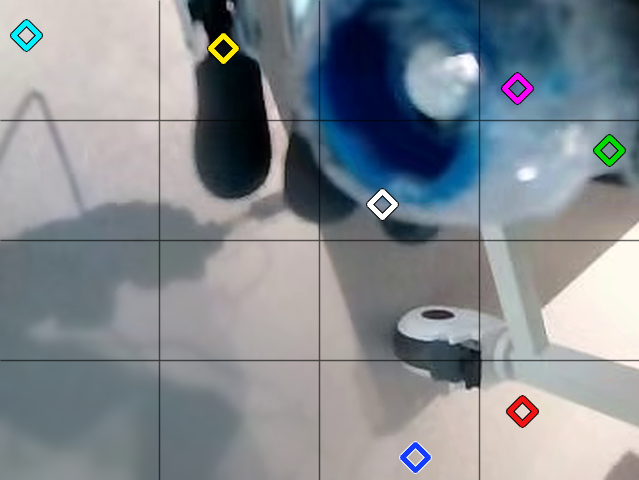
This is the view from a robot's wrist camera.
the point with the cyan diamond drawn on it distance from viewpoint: 20.8 inches
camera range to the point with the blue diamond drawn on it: 28.6 inches
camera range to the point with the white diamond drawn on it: 3.6 inches
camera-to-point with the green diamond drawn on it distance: 3.1 inches
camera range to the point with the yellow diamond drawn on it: 4.8 inches
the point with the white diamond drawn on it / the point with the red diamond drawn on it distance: 32.4 inches
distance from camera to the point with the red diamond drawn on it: 32.1 inches
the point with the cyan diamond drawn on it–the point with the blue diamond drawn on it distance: 24.5 inches
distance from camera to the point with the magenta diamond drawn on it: 2.9 inches
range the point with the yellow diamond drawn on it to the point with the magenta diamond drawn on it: 2.7 inches
